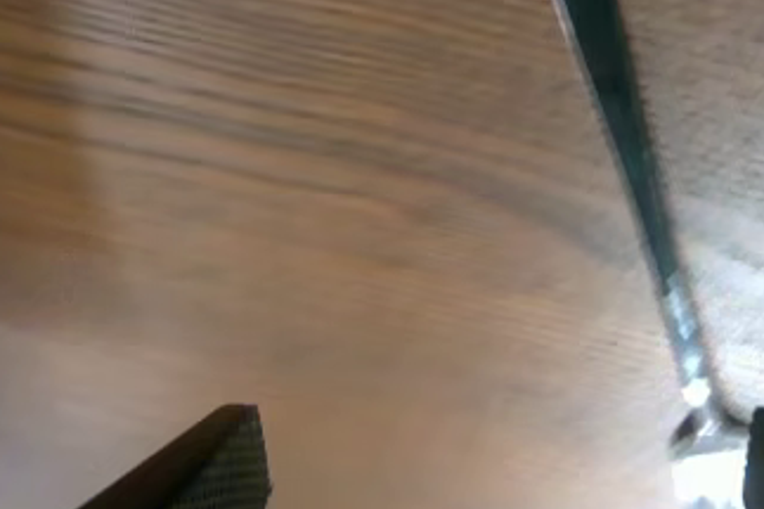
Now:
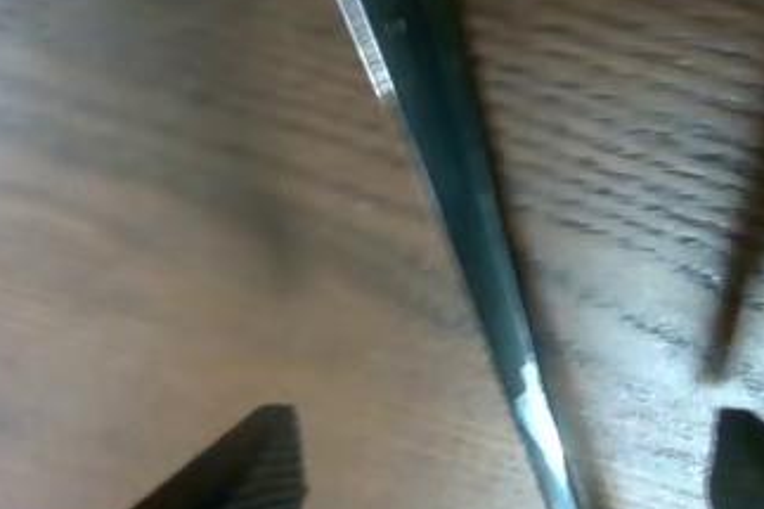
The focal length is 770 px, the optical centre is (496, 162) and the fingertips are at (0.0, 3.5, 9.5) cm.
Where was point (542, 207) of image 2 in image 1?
[676, 184]
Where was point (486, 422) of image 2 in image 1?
[633, 329]
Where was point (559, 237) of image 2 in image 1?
[685, 202]
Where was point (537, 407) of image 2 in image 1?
[675, 304]
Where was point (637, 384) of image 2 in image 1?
[731, 294]
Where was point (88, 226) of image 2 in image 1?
[390, 208]
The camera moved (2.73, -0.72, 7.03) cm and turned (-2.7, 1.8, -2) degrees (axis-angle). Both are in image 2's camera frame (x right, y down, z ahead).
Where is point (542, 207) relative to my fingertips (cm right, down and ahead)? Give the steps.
Match in image 1: (676, 184)
Lens distortion: small
Without the rotation = (676, 184) rotated by (2.7, -1.8, 2) degrees = (650, 153)
Disparity in x = 650 - 542 = 108 px
Pixels from centre = 650 - 496 = 154 px
Depth = (focal length * move right - pixels from centre * move ahead) / disparity = (770 * 2.73 - 154 * 7.03) / 108 = (2102.1 - 1082.62) / 108 = 1019.48 / 108 = 9.4 cm
Right of the camera = (x - centre x) * depth / focal length = (542 - 496) * 9.4 / 770 = 0.6 cm
Down from the camera = (y - centre y) * depth / focal length = (207 - 162) * 9.4 / 770 = 0.5 cm
From the fingertips = (right, down, depth) - fingertips = (0.6, 0.5, 9.4) - (0.0, 3.5, 9.5) = (0.6, -3.0, -0.1) cm
Is that point where the fingertips would close? no
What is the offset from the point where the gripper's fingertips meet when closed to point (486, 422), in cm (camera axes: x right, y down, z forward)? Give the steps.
Match in image 1: (633, 329)
Lens distortion: small
Without the rotation = (633, 329) rotated by (2.7, -1.8, 2) degrees = (602, 295)
Disparity in y = 295 - 422 = -127 px
Pixels from centre = 295 - 162 = 133 px
Depth = (focal length * move down - pixels from centre * move ahead) / disparity = (770 * (-0.72) - 133 * 7.03) / (-127) = (-554.4 - 934.99) / (-127) = -1489.39 / (-127) = 11.7 cm
Right of the camera = (x - centre x) * depth / focal length = (486 - 496) * 11.7 / 770 = -0.2 cm
Down from the camera = (y - centre y) * depth / focal length = (422 - 162) * 11.7 / 770 = 4.0 cm
From the fingertips = (right, down, depth) - fingertips = (-0.2, 4.0, 11.7) - (0.0, 3.5, 9.5) = (-0.2, 0.5, 2.2) cm
Is that point where the fingertips would close? no
